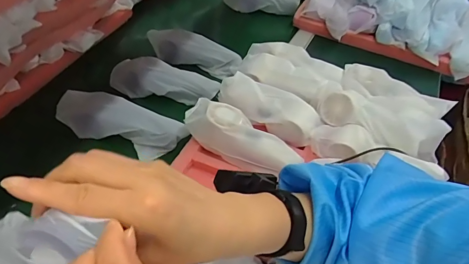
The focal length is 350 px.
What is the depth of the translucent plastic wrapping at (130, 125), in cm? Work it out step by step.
Endpoints: (58, 103), (176, 146)
Actual size: about 19.6 cm
Size in pixels = sqrt((176 - 58)^2 + (146 - 103)^2) = 126 px
Distance = focal length * actual size / size in pixels = 350 * 19.6 / 126 = 54.4 cm
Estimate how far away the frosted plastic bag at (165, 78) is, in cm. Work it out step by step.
Endpoints: (110, 74), (220, 88)
Actual size: about 19.5 cm
Size in pixels = sqrt((220 - 110)^2 + (88 - 74)^2) = 111 px
Distance = focal length * actual size / size in pixels = 350 * 19.5 / 111 = 61.5 cm
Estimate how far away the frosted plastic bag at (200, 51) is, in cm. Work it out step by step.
Endpoints: (146, 35), (239, 64)
Actual size: about 19.4 cm
Size in pixels = sqrt((239 - 146)^2 + (64 - 35)^2) = 97 px
Distance = focal length * actual size / size in pixels = 350 * 19.4 / 97 = 70.0 cm
